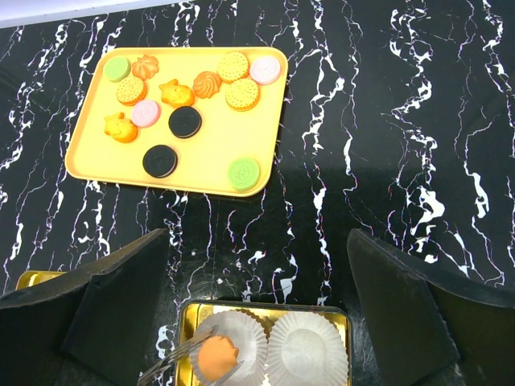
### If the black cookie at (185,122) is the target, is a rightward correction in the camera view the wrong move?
yes

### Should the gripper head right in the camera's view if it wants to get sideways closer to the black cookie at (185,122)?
no

